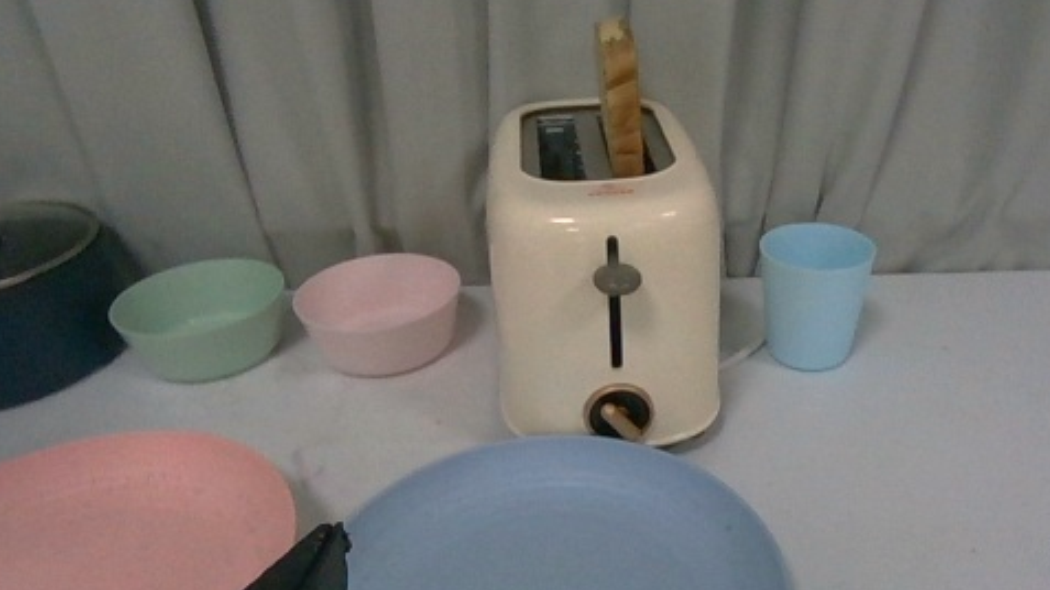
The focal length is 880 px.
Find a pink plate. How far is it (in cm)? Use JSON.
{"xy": [53, 573], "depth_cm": 45.6}
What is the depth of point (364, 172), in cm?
66.5
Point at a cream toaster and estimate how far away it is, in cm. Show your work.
Location: (606, 260)
Opposite edges: (491, 271), (718, 271)
Size in the image = 718 - 491 = 227 px
True size ≈ 12.5 cm
Depth = focal length · true size / size in the image = 880 · 12.5 / 227 = 48.5 cm
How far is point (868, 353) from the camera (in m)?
0.626
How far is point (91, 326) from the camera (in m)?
0.621
